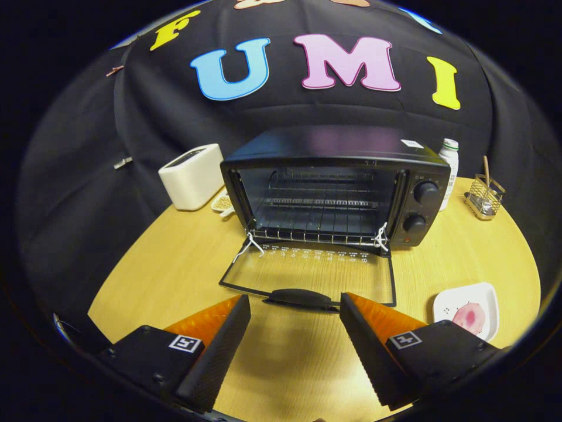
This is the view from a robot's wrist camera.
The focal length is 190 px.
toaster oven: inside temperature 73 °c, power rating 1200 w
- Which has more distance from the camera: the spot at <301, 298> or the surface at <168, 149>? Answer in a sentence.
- The surface at <168, 149>, it's more distant.
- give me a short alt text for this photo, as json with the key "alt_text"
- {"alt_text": "fisheye view of a gripper facing an open toaster oven on a wooden table, with colorful letters on a black backdrop"}
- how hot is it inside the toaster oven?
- 73 °c
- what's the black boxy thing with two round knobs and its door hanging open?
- it's a toaster oven.
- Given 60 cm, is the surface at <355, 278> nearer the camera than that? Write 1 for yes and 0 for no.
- 1
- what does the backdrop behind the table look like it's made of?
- it looks like black fabric.
